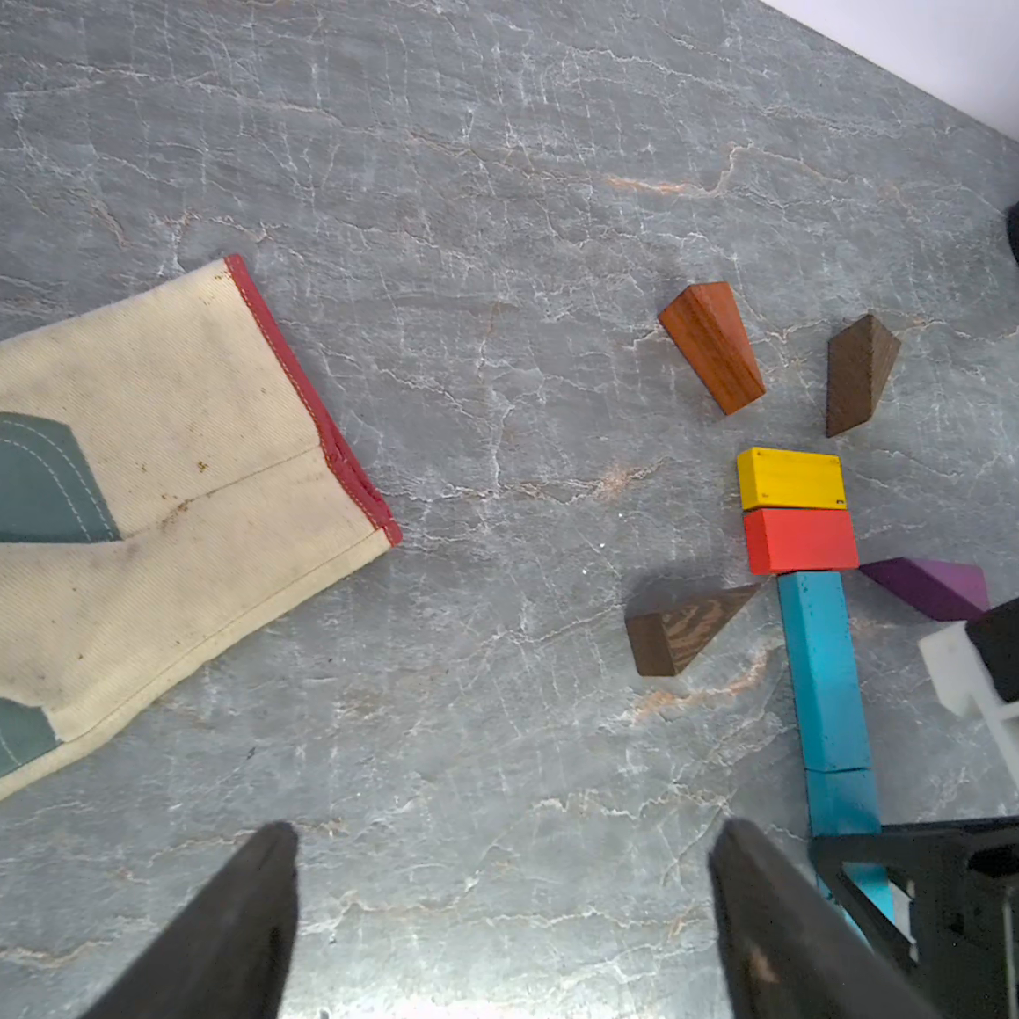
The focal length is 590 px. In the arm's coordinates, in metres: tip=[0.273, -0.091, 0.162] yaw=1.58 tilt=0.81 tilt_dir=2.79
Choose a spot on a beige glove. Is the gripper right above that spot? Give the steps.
Beige glove: at (9, 565)
Going straight down, the gripper lands at: (362, 764)
Offset right in the picture ≈ -0.118 m
Offset up in the picture ≈ 0.062 m
Picture right, in the arm's axes = (cos(yaw), sin(yaw)) = (cos(1.58), sin(1.58)) = (-0.009, 1.000)
Picture up, in the arm's axes = (-sin(yaw), cos(yaw)) = (-1.000, -0.009)
Move = offset right × picture right + offset up × picture up = -0.118 × (-0.009, 1.000) + 0.062 × (-1.000, -0.009) = (-0.061, -0.119) m
New position = tip + move = (0.273, -0.091) + (-0.061, -0.119) = (0.212, -0.210) m
Distance to move = √((-0.061)² + (-0.119)²) = 0.134 m
Lined up (within 0.02 m)? 0.134 ≥ 0.02, so no
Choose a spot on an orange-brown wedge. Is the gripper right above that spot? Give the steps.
Orange-brown wedge: at (712, 348)
Going straight down, the gripper lands at: (362, 764)
Offset right in the picture ≈ 0.166 m
Offset up in the picture ≈ 0.186 m
Picture right, in the arm's axes = (cos(yaw), sin(yaw)) = (cos(1.58), sin(1.58)) = (-0.009, 1.000)
Picture up, in the arm's axes = (-sin(yaw), cos(yaw)) = (-1.000, -0.009)
Move = offset right × picture right + offset up × picture up = 0.166 × (-0.009, 1.000) + 0.186 × (-1.000, -0.009) = (-0.187, 0.164) m
New position = tip + move = (0.273, -0.091) + (-0.187, 0.164) = (0.086, 0.073) m
Distance to move = √((-0.187)² + 0.164²) = 0.249 m
Lined up (within 0.02 m)? 0.249 ≥ 0.02, so no
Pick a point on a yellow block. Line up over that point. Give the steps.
Yellow block: at (791, 477)
Going straight down, the gripper lands at: (362, 764)
Offset right in the picture ≈ 0.213 m
Offset up in the picture ≈ 0.127 m
Picture right, in the arm's axes = (cos(yaw), sin(yaw)) = (cos(1.58), sin(1.58)) = (-0.009, 1.000)
Picture up, in the arm's axes = (-sin(yaw), cos(yaw)) = (-1.000, -0.009)
Move = offset right × picture right + offset up × picture up = 0.213 × (-0.009, 1.000) + 0.127 × (-1.000, -0.009) = (-0.129, 0.212) m
New position = tip + move = (0.273, -0.091) + (-0.129, 0.212) = (0.144, 0.121) m
Distance to move = √((-0.129)² + 0.212²) = 0.248 m
Lined up to begin with (within 0.02 m)? 0.248 ≥ 0.02, so no
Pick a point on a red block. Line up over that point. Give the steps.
Red block: at (797, 539)
Going straight down, the gripper lands at: (362, 764)
Offset right in the picture ≈ 0.213 m
Offset up in the picture ≈ 0.096 m
Picture right, in the arm's axes = (cos(yaw), sin(yaw)) = (cos(1.58), sin(1.58)) = (-0.009, 1.000)
Picture up, in the arm's axes = (-sin(yaw), cos(yaw)) = (-1.000, -0.009)
Move = offset right × picture right + offset up × picture up = 0.213 × (-0.009, 1.000) + 0.096 × (-1.000, -0.009) = (-0.098, 0.212) m
New position = tip + move = (0.273, -0.091) + (-0.098, 0.212) = (0.175, 0.121) m
Distance to move = √((-0.098)² + 0.212²) = 0.234 m
Lined up to begin with (within 0.02 m)? 0.234 ≥ 0.02, so no
